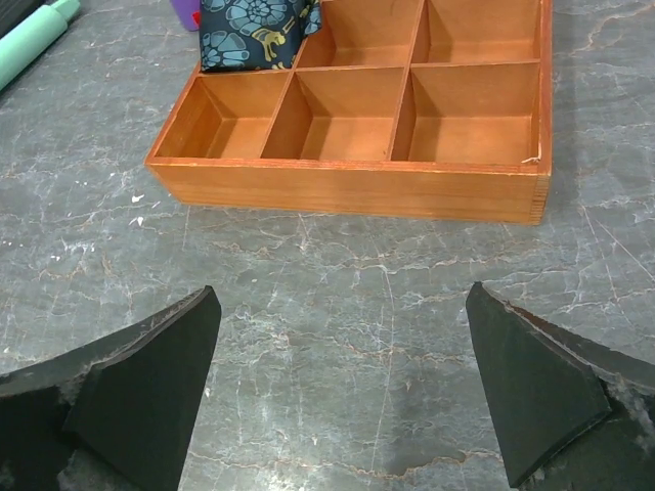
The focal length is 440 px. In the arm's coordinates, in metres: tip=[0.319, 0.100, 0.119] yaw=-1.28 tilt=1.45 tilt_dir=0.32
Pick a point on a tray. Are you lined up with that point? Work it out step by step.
Tray: at (398, 128)
Going straight down, the gripper lands at: (388, 383)
Gap right in the picture ≈ 0.019 m
Gap up in the picture ≈ 0.144 m
Picture right, in the arm's axes = (cos(yaw), sin(yaw)) = (cos(-1.28), sin(-1.28)) = (0.287, -0.958)
Picture up, in the arm's axes = (-sin(yaw), cos(yaw)) = (0.958, 0.287)
Move = gap right · picture right + gap up · picture up = 0.019 · (0.287, -0.958) + 0.144 · (0.958, 0.287) = (0.143, 0.023) m
Target = tip + move = (0.319, 0.100) + (0.143, 0.023) = (0.462, 0.123) m
Distance to move = √(0.143² + 0.023²) = 0.145 m
Lined up (within 0.02 m)? 0.145 ≥ 0.02, so no
